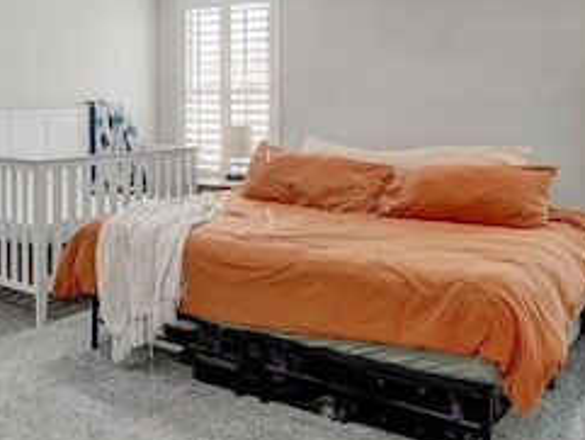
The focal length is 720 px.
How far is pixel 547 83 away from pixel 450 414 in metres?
2.49

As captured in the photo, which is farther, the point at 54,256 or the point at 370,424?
the point at 54,256

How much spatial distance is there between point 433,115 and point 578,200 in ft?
3.32

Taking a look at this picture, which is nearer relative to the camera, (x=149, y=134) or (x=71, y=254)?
(x=71, y=254)

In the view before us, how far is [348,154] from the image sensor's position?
193 inches

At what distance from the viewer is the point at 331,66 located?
5.35m

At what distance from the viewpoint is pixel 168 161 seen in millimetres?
5232

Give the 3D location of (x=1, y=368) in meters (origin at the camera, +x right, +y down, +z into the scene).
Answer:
(-1.44, 0.72, 3.50)

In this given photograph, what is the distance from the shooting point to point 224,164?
5525 millimetres

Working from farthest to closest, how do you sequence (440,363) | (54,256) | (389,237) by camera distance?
1. (54,256)
2. (389,237)
3. (440,363)

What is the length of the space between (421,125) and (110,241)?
251cm

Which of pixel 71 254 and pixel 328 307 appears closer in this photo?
pixel 328 307

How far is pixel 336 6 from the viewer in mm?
5263

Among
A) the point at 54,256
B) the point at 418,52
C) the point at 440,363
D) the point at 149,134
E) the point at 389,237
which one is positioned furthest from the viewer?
the point at 149,134

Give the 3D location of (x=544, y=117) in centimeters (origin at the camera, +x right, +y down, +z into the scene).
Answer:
(151, -65, 472)

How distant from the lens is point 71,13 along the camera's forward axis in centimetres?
525

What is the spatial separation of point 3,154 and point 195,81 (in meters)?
1.82

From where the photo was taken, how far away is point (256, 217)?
155 inches

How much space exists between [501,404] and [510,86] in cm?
238

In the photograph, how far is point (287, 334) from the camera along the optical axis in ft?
10.2

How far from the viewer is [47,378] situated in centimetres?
342

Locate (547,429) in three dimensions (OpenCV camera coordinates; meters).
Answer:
(0.97, 0.79, 3.21)

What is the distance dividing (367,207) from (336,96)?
129 centimetres
